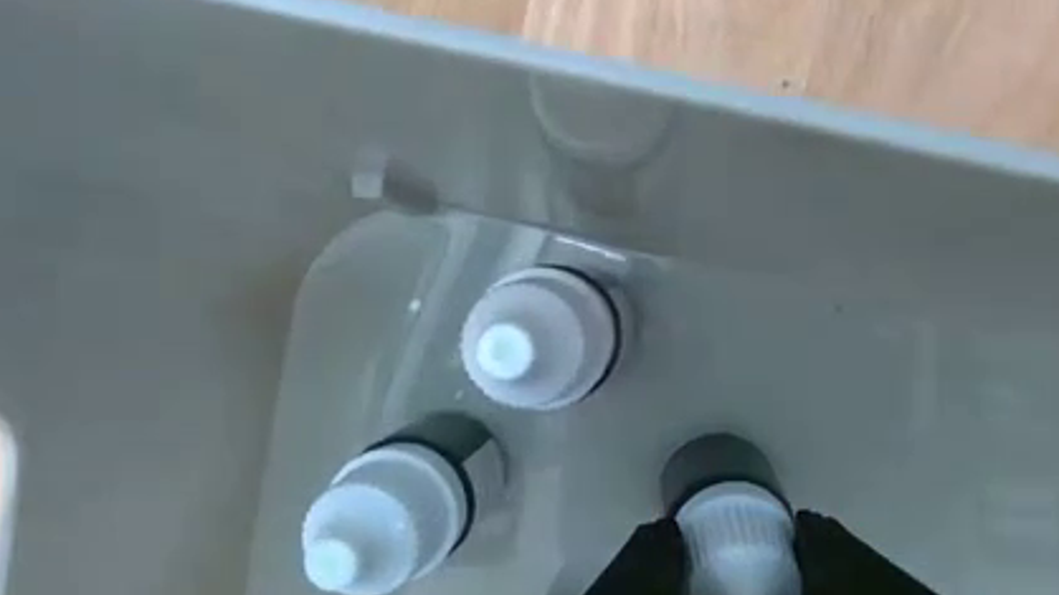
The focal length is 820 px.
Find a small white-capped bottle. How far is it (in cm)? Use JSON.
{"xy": [396, 512], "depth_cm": 9.0}
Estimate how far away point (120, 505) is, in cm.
10.7
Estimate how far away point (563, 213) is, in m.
0.111
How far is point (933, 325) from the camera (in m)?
0.122
